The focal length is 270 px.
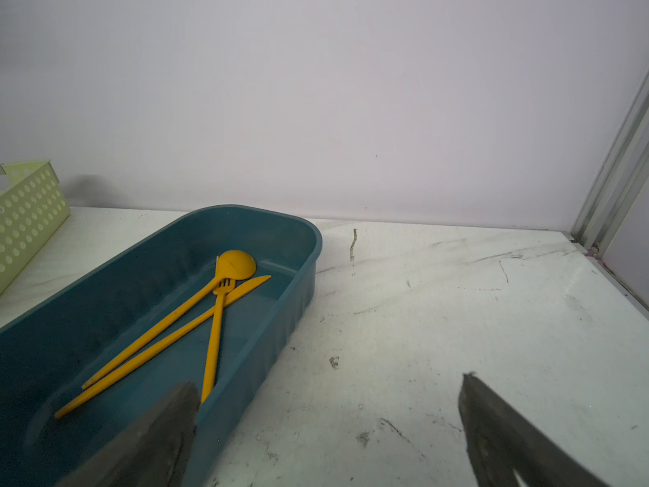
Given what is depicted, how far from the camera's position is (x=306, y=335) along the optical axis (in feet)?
0.811

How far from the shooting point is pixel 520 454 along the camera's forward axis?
6.8 centimetres

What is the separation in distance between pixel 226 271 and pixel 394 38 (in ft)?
1.043

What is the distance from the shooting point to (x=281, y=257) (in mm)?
311

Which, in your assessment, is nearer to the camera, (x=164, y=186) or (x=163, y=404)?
(x=163, y=404)

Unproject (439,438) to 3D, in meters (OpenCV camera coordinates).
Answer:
(0.075, 0.119, 0.182)

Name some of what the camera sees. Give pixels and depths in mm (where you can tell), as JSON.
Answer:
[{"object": "utensils", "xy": [215, 313], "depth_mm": 258}, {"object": "blue tub", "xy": [297, 311]}]

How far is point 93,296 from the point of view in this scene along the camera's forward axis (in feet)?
0.723

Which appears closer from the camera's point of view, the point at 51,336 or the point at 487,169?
the point at 51,336

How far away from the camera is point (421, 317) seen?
26.1 cm

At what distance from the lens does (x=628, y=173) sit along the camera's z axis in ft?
1.073

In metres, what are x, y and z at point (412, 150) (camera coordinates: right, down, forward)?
(0.121, -0.121, 0.378)

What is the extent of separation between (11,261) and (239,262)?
0.885 ft

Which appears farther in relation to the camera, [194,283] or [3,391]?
[194,283]

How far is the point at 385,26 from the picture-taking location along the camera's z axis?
31.2cm

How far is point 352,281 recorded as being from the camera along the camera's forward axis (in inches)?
11.93

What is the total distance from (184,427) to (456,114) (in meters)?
0.396

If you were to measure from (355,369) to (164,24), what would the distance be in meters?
0.444
